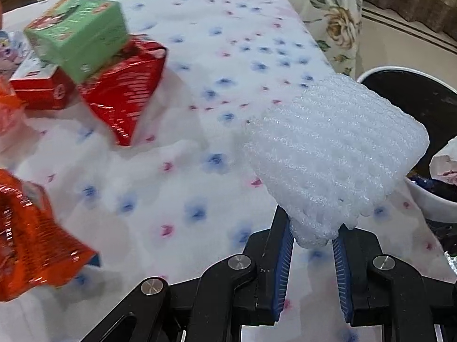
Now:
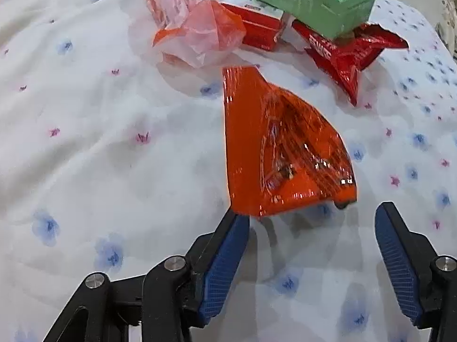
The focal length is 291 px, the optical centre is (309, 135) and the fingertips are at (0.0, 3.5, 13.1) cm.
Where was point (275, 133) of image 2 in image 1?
out of view
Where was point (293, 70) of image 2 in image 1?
[75, 124]
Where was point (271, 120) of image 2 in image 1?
out of view
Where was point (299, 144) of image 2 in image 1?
[16, 232]
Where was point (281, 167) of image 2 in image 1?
[12, 252]
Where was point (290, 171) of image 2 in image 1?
[17, 255]
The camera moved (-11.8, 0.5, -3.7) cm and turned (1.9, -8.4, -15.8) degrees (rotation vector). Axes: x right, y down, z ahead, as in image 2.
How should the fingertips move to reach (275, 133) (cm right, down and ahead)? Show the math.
Same point in image 1: out of view, so can't triangulate
Depth by eye ≈ 11.5 cm
Right of the camera = (x - centre x) × depth / focal length = (275 - 309) × 11.5 / 291 = -1.3 cm
Down from the camera = (y - centre y) × depth / focal length = (133 - 135) × 11.5 / 291 = -0.1 cm
Offset = (right, down, depth) - fingertips = (-1.3, -0.1, 11.5) - (0.0, 3.5, 13.1) = (-1.3, -3.6, -1.6) cm
Would the fingertips close on that exact spot? no
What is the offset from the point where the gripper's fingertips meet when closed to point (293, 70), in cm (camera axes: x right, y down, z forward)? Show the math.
Same point in image 1: (75, 124)
Lens distortion: too large to triangulate
Depth by eye ≈ 20.9 cm
Right of the camera = (x - centre x) × depth / focal length = (293 - 309) × 20.9 / 291 = -1.1 cm
Down from the camera = (y - centre y) × depth / focal length = (70 - 135) × 20.9 / 291 = -4.7 cm
Offset = (right, down, depth) - fingertips = (-1.1, -4.7, 20.9) - (0.0, 3.5, 13.1) = (-1.1, -8.2, 7.8) cm
Would the fingertips close on that exact spot? no
